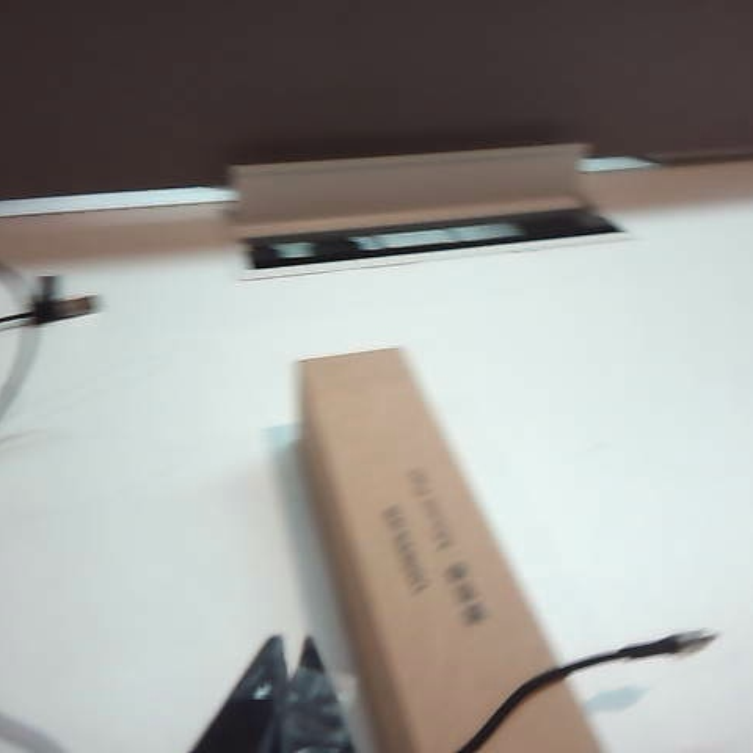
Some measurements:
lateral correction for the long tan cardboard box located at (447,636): right
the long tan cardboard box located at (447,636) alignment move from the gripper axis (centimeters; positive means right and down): [4.2, 14.6]
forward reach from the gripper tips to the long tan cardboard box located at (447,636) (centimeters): 13.3
